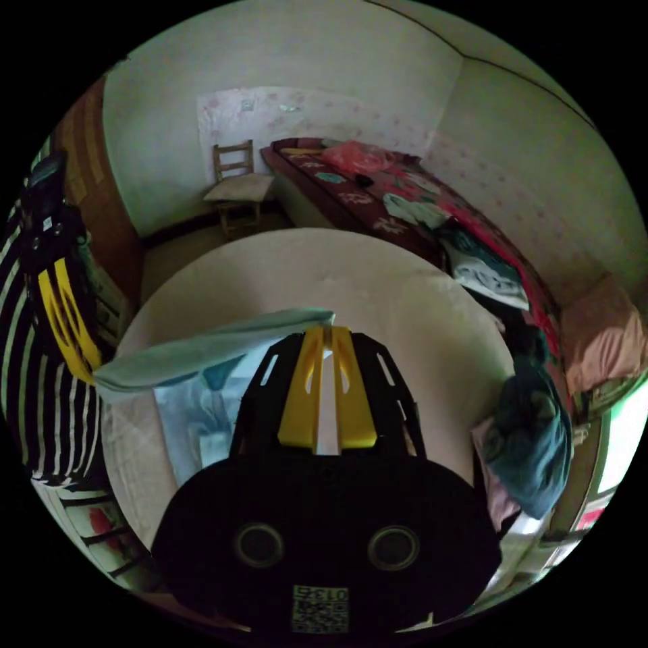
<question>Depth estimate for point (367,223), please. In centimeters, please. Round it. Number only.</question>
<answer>69</answer>
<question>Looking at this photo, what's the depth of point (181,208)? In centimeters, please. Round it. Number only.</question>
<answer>130</answer>
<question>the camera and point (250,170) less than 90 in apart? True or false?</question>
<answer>true</answer>
